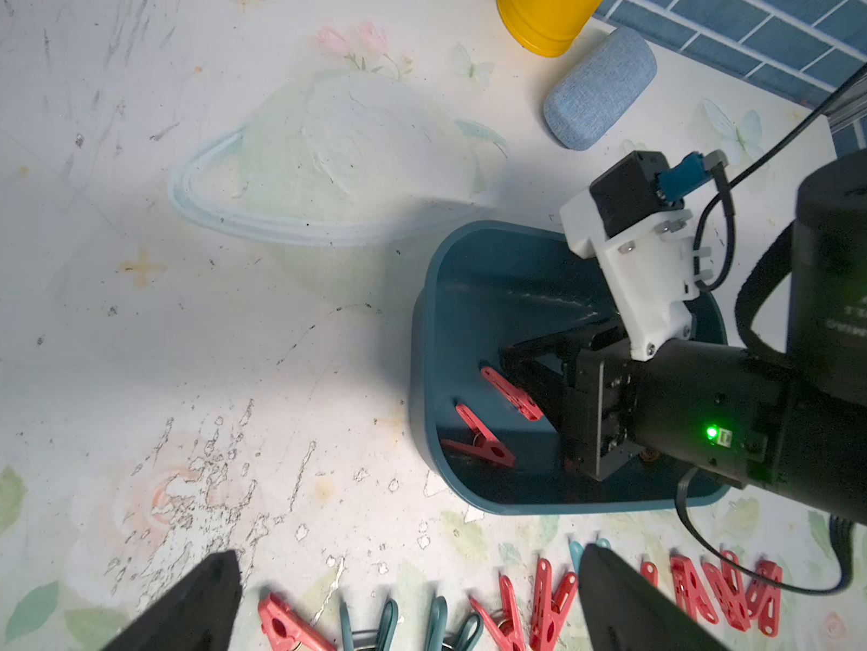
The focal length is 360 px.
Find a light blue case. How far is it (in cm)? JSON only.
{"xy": [598, 91], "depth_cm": 33.1}
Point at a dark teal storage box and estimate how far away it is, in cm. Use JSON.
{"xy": [508, 290], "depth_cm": 29.8}
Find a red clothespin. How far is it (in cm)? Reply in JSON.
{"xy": [551, 608], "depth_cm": 26.3}
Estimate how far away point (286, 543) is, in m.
0.223
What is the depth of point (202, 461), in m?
0.218
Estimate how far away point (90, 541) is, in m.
0.195
